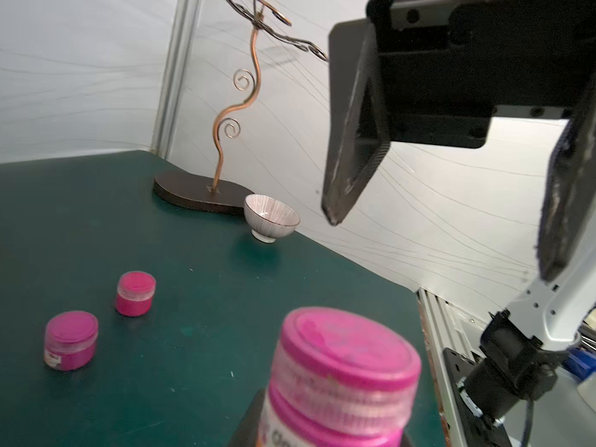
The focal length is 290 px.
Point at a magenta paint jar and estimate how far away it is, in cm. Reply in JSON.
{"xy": [346, 368], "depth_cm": 5.8}
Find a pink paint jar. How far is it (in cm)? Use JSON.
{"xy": [71, 331], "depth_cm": 23.0}
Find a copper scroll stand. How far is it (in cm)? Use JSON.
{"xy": [190, 191], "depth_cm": 55.0}
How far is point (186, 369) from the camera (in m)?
0.283
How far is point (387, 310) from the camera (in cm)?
55.4
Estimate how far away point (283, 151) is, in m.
0.663
